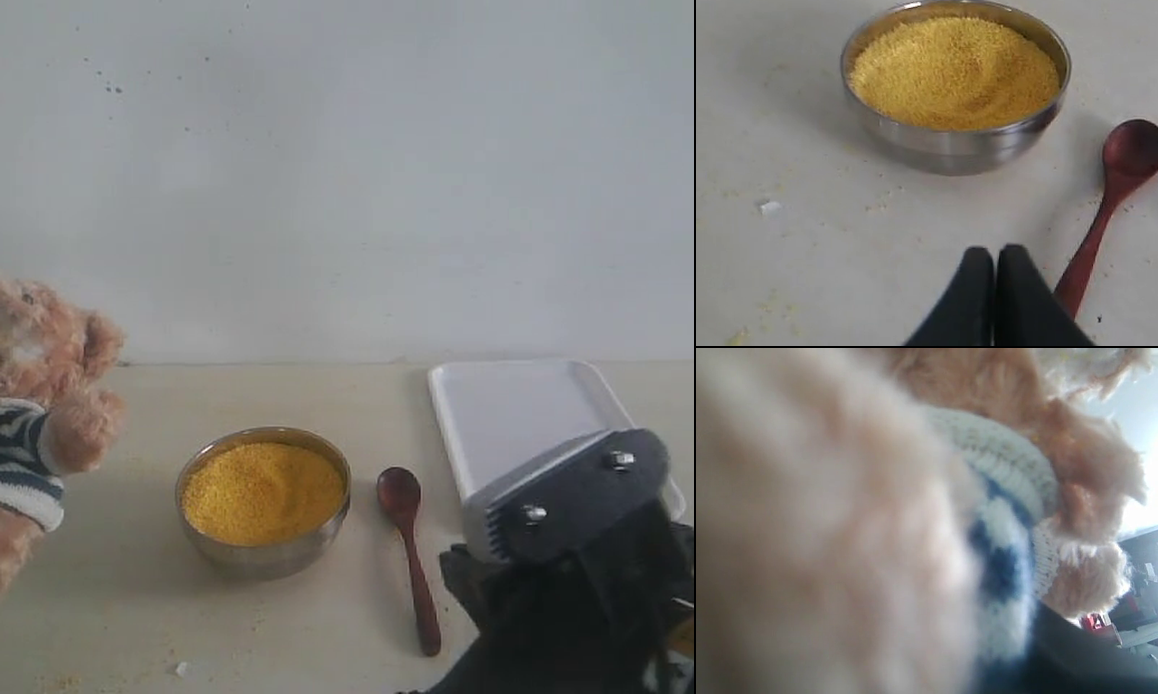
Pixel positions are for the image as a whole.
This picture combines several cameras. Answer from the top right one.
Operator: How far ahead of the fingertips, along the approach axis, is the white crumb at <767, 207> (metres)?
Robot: 0.189
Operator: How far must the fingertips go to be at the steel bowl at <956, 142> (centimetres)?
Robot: 17.6
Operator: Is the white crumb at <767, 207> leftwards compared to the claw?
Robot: yes
